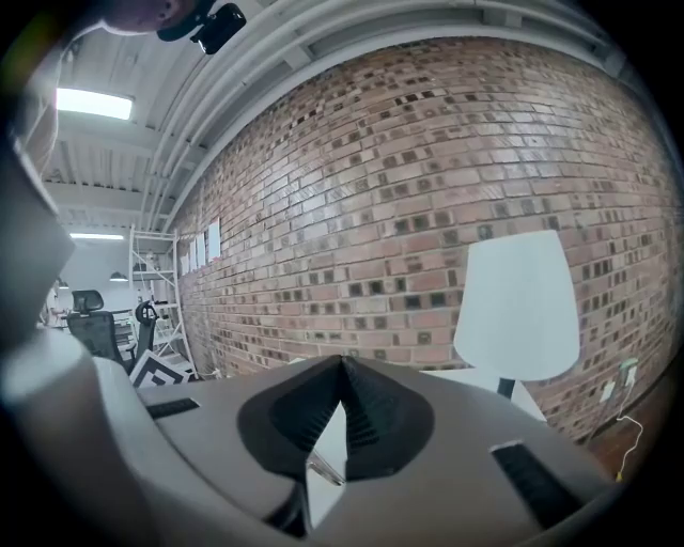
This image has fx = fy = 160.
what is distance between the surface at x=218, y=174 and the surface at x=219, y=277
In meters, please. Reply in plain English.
Measured point to point, the surface at x=218, y=174 and the surface at x=219, y=277 are 0.844m apart.
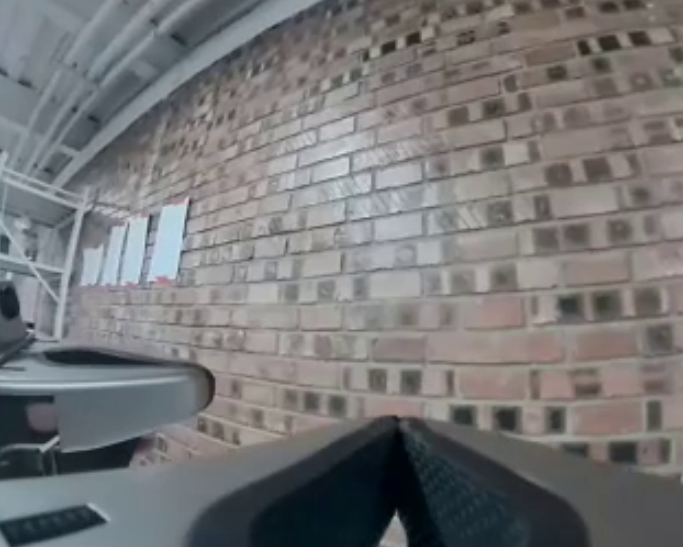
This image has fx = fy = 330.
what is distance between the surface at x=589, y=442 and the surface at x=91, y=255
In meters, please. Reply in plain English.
Measured point to point, the surface at x=589, y=442 and the surface at x=91, y=255 are 2.188m apart.
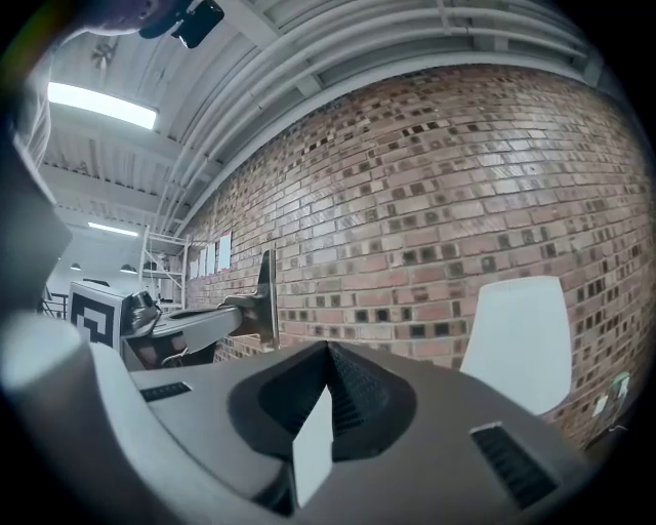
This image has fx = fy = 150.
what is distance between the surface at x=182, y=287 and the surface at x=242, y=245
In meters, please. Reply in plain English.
Measured point to point, the surface at x=182, y=287 and the surface at x=242, y=245 are 1.523m apart.
